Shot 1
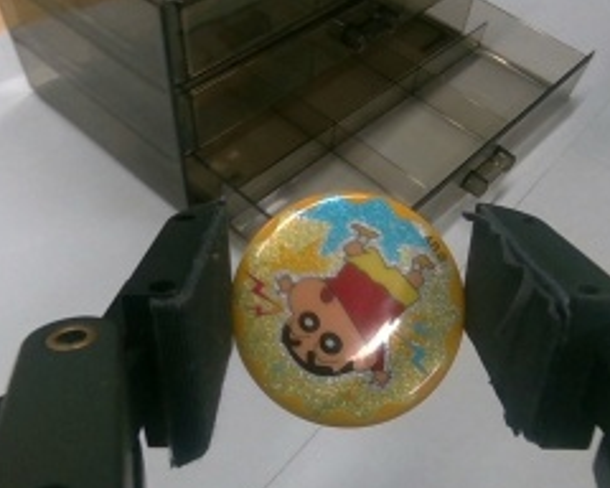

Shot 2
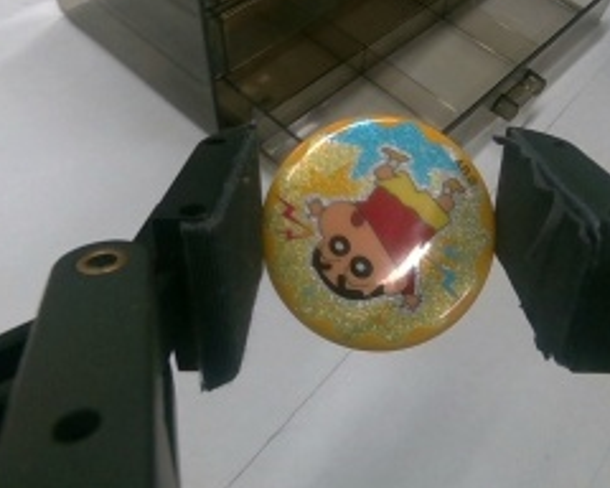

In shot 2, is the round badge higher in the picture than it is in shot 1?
yes
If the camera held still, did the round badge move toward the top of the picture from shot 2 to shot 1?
no
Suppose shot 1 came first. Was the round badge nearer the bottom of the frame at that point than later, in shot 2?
yes
